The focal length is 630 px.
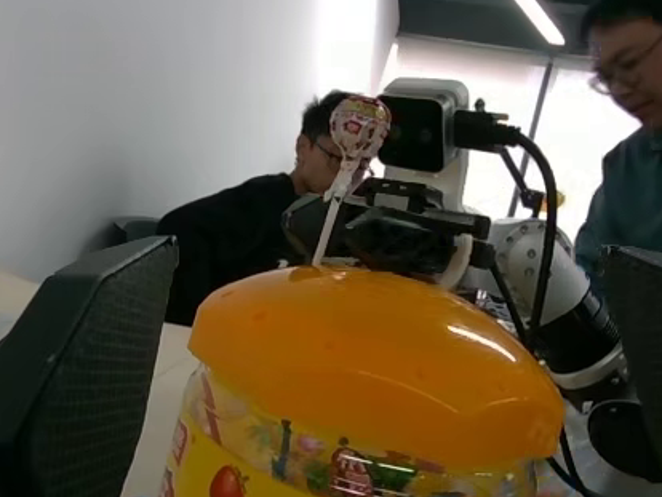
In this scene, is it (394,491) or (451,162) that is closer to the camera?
(394,491)

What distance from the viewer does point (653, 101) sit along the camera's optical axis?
2.953ft

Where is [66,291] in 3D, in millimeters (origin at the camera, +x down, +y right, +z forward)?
(5, -30, 72)

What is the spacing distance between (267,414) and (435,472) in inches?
2.00

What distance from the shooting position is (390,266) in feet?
0.975

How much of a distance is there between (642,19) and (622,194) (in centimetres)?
25.7

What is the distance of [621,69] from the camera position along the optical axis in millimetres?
898

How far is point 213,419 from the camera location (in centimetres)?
19.8

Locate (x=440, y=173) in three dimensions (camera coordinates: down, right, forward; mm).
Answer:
(-40, 58, 333)

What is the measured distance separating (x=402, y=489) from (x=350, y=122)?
0.160 metres

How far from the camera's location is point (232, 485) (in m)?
0.185

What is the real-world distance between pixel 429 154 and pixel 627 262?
0.234 m

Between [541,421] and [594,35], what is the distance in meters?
0.868

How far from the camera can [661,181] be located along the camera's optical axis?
0.927 metres

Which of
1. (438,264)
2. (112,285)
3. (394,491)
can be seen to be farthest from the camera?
(438,264)

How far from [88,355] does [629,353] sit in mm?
77

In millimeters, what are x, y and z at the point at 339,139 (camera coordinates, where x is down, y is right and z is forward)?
(-49, 4, 285)

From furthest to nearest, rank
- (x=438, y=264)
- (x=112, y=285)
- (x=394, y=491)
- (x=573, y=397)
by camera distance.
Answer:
(x=573, y=397) → (x=438, y=264) → (x=394, y=491) → (x=112, y=285)

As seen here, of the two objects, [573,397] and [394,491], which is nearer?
[394,491]

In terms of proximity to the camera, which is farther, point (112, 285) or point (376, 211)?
point (376, 211)

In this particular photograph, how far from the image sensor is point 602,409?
16.25 inches

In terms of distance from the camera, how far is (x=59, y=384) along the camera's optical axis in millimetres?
64

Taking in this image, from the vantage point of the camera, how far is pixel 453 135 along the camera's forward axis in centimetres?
32.8
